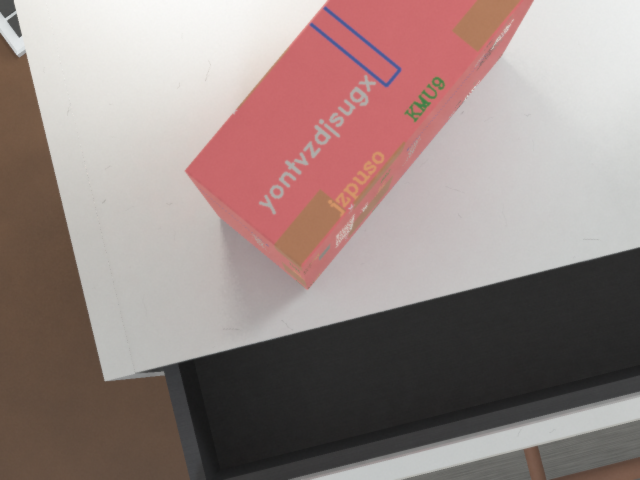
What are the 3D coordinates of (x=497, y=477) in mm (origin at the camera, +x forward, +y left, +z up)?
(1253, -135, -181)

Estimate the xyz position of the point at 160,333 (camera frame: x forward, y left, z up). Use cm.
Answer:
(80.7, 7.8, -4.6)

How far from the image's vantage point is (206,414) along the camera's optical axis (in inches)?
37.39

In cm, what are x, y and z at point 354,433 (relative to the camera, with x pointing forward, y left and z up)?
(95.2, -2.0, -11.2)

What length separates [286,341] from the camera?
37.64 inches

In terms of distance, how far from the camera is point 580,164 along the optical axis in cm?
81.2

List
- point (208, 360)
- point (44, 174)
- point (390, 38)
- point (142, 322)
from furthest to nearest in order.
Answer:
point (44, 174) > point (208, 360) > point (142, 322) > point (390, 38)

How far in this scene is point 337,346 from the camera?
3.136ft

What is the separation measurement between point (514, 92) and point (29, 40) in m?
0.242

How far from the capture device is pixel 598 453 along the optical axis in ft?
4.114

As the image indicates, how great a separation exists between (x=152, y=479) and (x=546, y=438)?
0.520 metres

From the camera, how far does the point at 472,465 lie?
4.113ft

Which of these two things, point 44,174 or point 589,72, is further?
point 44,174

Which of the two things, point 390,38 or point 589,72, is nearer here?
point 390,38

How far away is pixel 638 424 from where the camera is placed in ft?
4.119

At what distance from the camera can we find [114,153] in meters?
0.814

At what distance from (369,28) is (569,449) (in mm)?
704

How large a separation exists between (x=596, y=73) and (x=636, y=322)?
0.197 m

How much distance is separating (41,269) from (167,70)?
50.0 centimetres

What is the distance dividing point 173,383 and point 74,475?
45.3 cm

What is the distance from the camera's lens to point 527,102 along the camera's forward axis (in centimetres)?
81.5

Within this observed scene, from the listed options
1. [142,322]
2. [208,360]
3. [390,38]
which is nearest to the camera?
[390,38]
